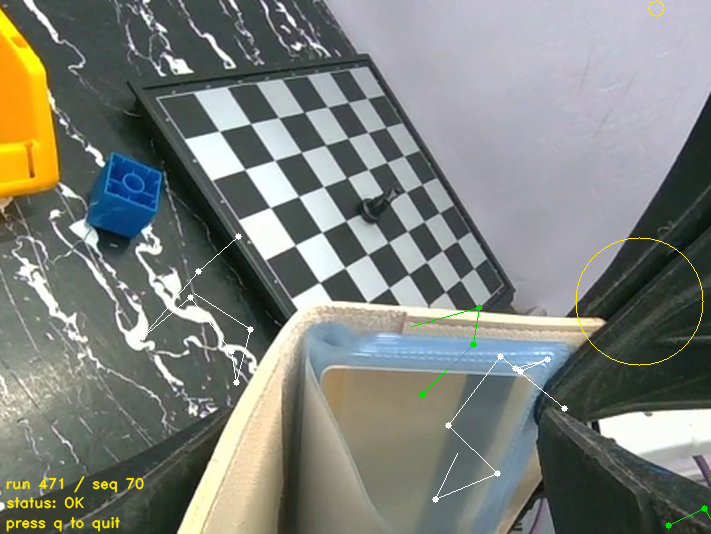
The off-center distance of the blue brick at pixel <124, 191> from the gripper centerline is 17.1 centimeters left.
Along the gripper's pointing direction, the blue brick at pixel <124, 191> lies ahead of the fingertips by 22.9 centimeters.
